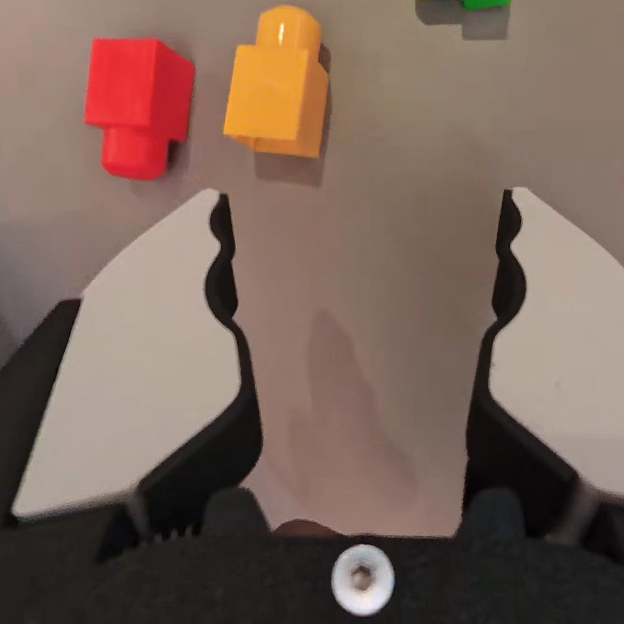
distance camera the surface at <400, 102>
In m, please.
about 0.207 meters

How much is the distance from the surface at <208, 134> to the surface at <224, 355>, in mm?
about 183 millimeters

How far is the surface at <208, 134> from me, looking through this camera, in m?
about 0.236 meters

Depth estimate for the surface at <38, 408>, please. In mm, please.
about 78 millimeters

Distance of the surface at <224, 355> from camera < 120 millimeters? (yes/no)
yes

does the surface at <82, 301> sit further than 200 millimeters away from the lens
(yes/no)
no

